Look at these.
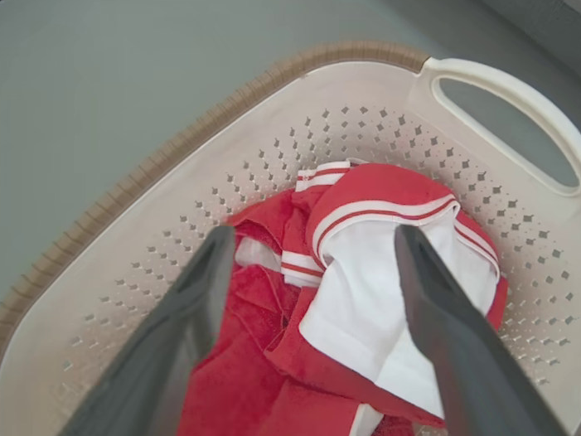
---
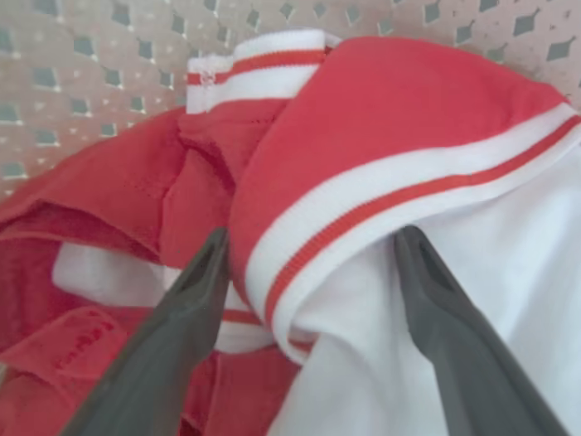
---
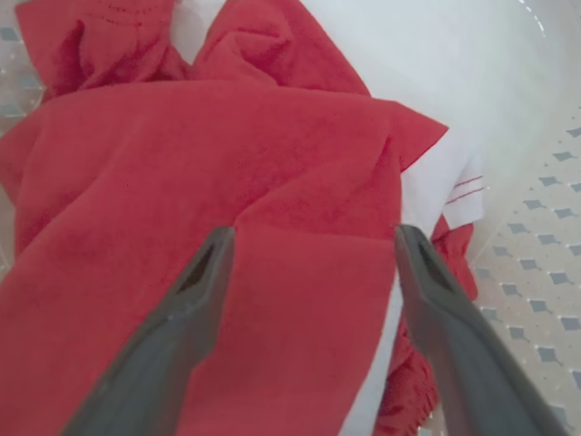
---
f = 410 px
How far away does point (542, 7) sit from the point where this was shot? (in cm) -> about 17.3cm
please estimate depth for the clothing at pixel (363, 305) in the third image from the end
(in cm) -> about 23.3cm
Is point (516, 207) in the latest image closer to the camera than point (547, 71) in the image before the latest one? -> no
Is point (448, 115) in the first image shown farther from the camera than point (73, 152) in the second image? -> yes
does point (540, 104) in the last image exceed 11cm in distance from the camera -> yes
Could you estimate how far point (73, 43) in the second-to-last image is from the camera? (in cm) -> about 11.0cm
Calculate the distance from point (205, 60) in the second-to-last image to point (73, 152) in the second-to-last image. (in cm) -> about 5.4cm
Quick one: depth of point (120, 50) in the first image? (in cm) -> about 42.4cm
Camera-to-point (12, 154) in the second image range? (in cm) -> about 11.8cm
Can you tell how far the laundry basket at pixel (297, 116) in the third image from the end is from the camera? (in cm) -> about 27.2cm
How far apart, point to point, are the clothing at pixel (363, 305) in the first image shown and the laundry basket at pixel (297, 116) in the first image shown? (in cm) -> about 13.1cm
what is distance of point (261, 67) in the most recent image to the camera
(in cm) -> about 15.4cm
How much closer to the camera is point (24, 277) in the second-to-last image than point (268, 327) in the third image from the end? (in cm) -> 14.3cm
